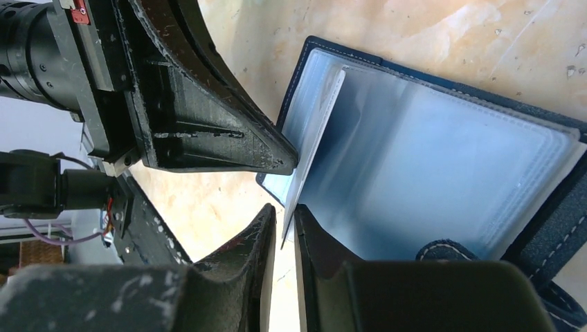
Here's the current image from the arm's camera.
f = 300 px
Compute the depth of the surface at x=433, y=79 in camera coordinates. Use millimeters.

132 mm

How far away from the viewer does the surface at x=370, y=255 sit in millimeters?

147 mm

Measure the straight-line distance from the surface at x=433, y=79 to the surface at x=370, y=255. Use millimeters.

87 mm

